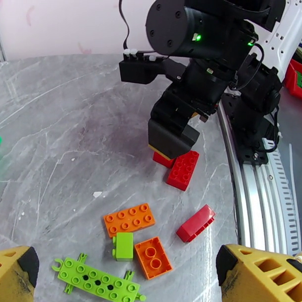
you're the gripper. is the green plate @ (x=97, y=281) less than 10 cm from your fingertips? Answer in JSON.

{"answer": false}

